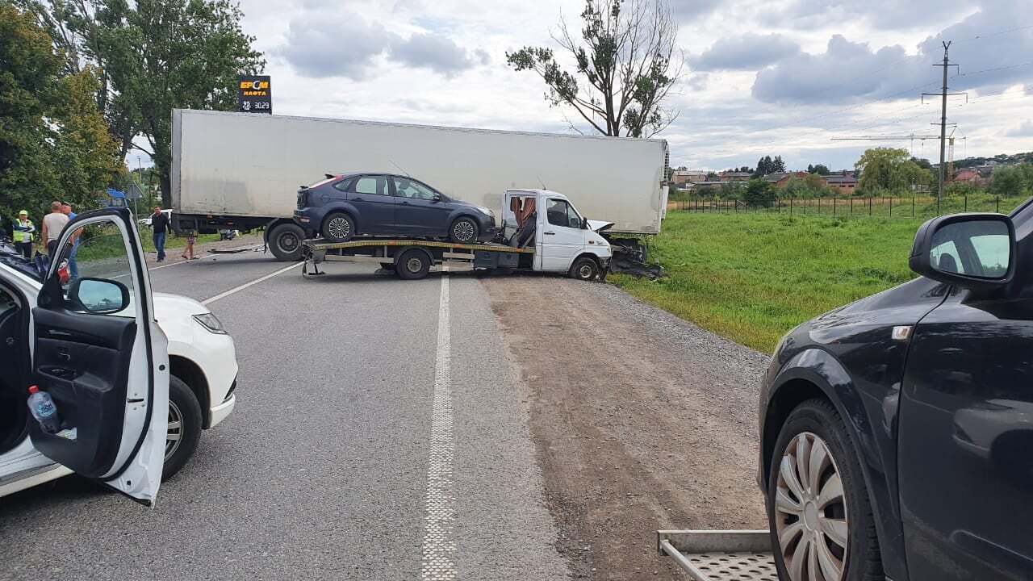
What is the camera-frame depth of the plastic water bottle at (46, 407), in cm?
402.3
